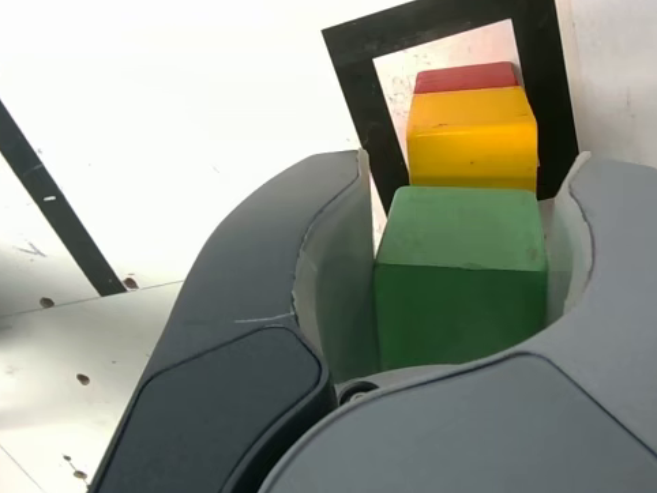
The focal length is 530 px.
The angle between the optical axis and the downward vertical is 35 deg.
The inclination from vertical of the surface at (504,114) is 0 deg.
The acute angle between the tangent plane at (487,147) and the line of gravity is 85 deg.
